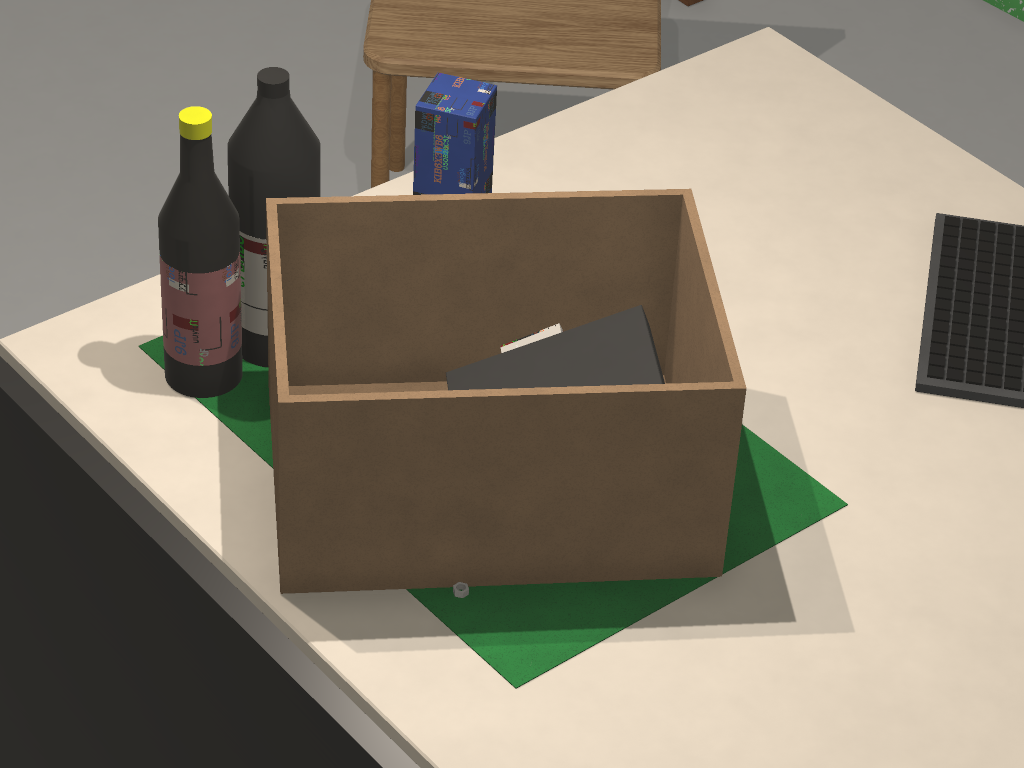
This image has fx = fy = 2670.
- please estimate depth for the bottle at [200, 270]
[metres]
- 2.49 m
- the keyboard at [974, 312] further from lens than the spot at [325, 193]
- No
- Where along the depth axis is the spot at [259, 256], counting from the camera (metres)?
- 2.55 m
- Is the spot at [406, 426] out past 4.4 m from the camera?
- No
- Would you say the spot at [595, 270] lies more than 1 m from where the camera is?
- Yes
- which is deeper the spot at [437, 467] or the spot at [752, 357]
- The spot at [752, 357]
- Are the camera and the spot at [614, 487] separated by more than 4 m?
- No
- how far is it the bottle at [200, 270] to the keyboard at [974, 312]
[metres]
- 0.80 m
